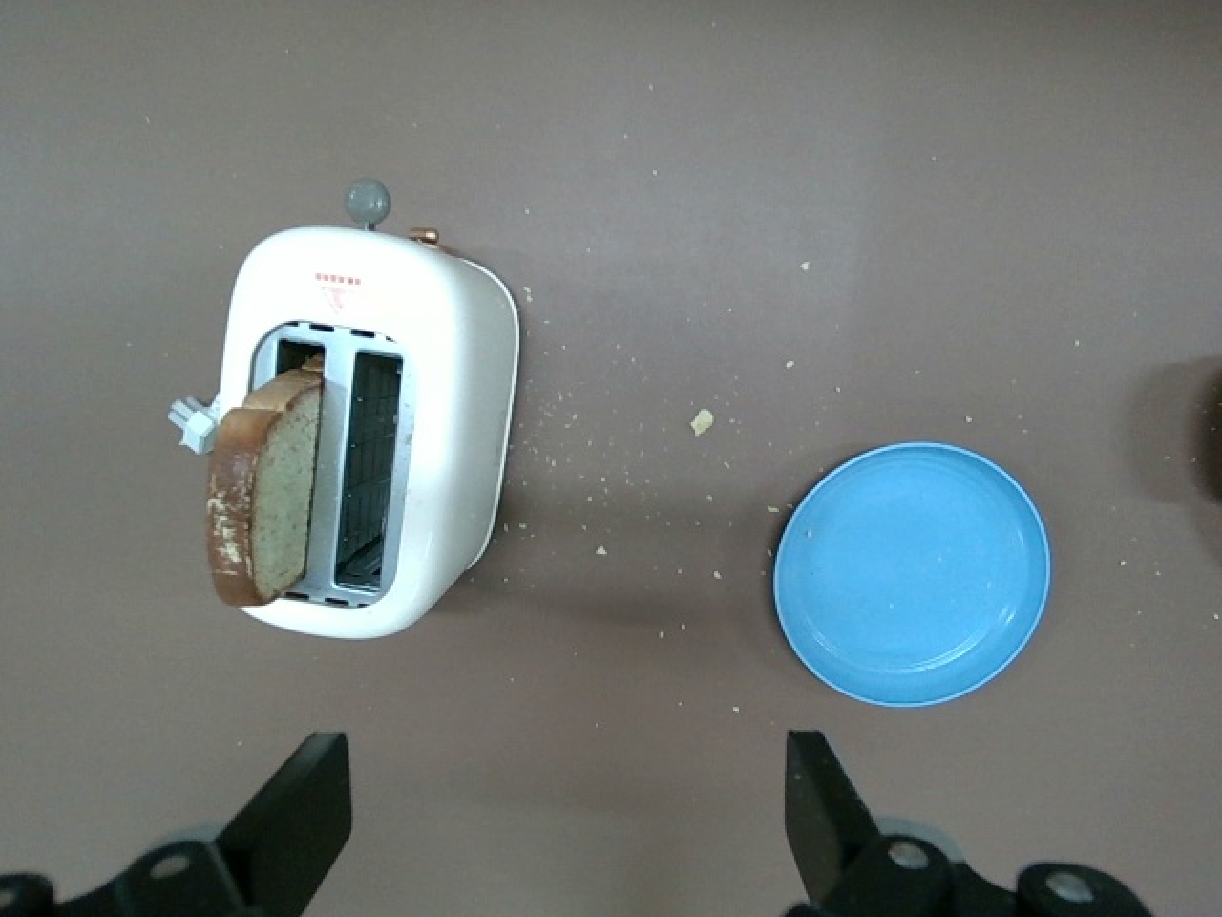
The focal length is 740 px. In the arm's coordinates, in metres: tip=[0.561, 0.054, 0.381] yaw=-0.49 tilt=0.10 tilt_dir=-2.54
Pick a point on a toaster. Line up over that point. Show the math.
Toaster: pixel (430, 383)
Spot straight below the gripper: (627, 458)
Offset right in the image ≈ -0.097 m
Offset up in the image ≈ 0.066 m
Image right, in the arm's axes = (cos(yaw), sin(yaw)) = (cos(-0.49), sin(-0.49)) = (0.882, -0.471)
Image up, in the arm's axes = (-sin(yaw), cos(yaw)) = (0.471, 0.882)
Move = offset right · image right + offset up · image up = -0.097 · (0.882, -0.471) + 0.066 · (0.471, 0.882) = (-0.054, 0.104) m
New position = tip + move = (0.561, 0.054) + (-0.054, 0.104) = (0.507, 0.158) m
Distance to move = √((-0.054)² + 0.104²) = 0.117 m
Lined up already (within 0.02 m)? 0.117 ≥ 0.02, so no
